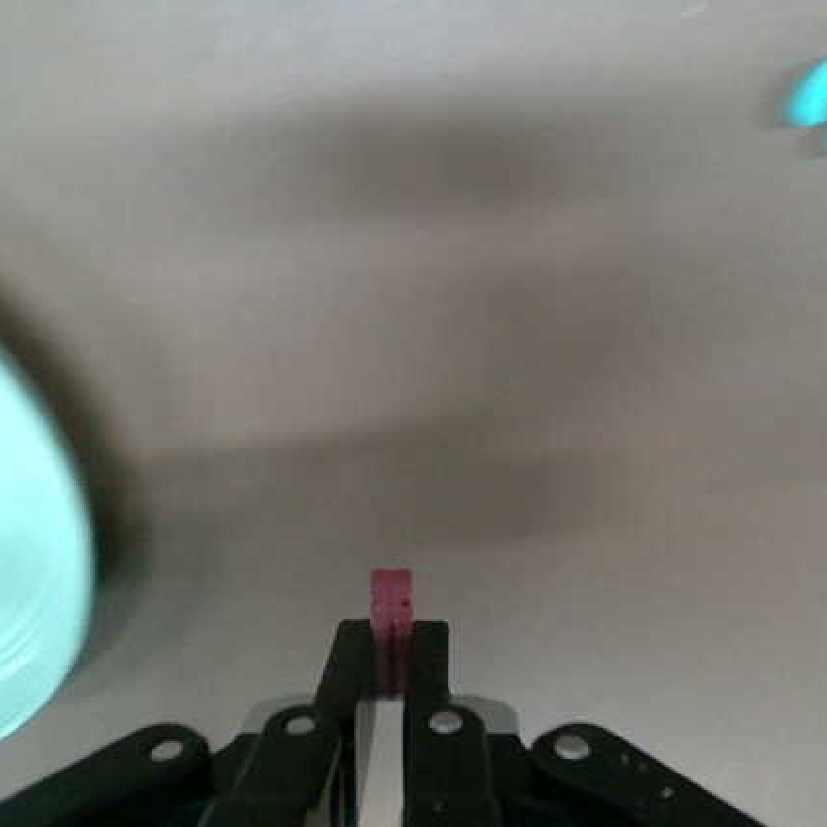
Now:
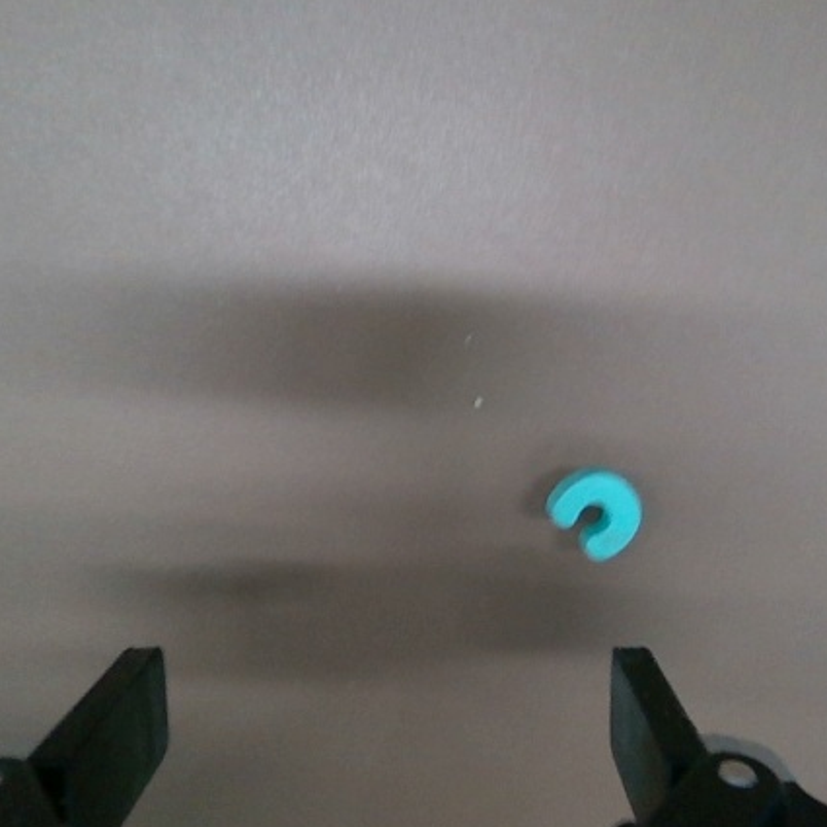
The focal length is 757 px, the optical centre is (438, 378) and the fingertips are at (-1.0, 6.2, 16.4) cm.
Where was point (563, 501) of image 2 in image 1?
[806, 98]
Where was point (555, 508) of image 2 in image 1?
[798, 109]
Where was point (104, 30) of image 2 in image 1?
out of view
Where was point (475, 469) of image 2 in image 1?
[700, 90]
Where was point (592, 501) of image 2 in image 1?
out of view
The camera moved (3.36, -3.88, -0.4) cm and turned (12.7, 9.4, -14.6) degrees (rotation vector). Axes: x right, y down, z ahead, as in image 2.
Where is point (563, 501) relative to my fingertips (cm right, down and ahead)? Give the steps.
Match in image 1: (806, 98)
Lens distortion: small
With the camera's turn undone = (806, 98) rotated by (-12.7, -9.4, 14.6) degrees = (683, 362)
Disparity in y = 362 − 501 = -139 px
Pixels from centre = 362 − 378 = -16 px
Depth = (focal length × move down − pixels from centre × move ahead) ÷ disparity = (757 × (-3.88) − (-16) × (-0.4)) ÷ (-139) = (-2937.16 − 6.4) ÷ (-139) = -2943.56 ÷ (-139) = 21.2 cm
Right of the camera = (x − centre x) × depth ÷ focal length = (563 − 438) × 21.2 ÷ 757 = 3.5 cm
Down from the camera = (y − centre y) × depth ÷ focal length = (501 − 378) × 21.2 ÷ 757 = 3.4 cm
From the fingertips = (right, down, depth) − fingertips = (3.5, 3.4, 21.2) − (-1.0, 6.2, 16.4) = (4.5, -2.8, 4.8) cm
Between the fingers? no
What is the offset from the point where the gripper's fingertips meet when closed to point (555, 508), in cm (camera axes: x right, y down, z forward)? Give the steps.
Match in image 1: (798, 109)
Lens distortion: small
With the camera's turn undone = (798, 109) rotated by (-12.7, -9.4, 14.6) degrees = (675, 369)
Disparity in y = 369 − 508 = -139 px
Pixels from centre = 369 − 378 = -9 px
Depth = (focal length × move down − pixels from centre × move ahead) ÷ disparity = (757 × (-3.88) − (-9) × (-0.4)) ÷ (-139) = (-2937.16 − 3.6) ÷ (-139) = -2940.76 ÷ (-139) = 21.2 cm
Right of the camera = (x − centre x) × depth ÷ focal length = (555 − 438) × 21.2 ÷ 757 = 3.3 cm
Down from the camera = (y − centre y) × depth ÷ focal length = (508 − 378) × 21.2 ÷ 757 = 3.6 cm
From the fingertips = (right, down, depth) − fingertips = (3.3, 3.6, 21.2) − (-1.0, 6.2, 16.4) = (4.3, -2.6, 4.8) cm
Between the fingers? no
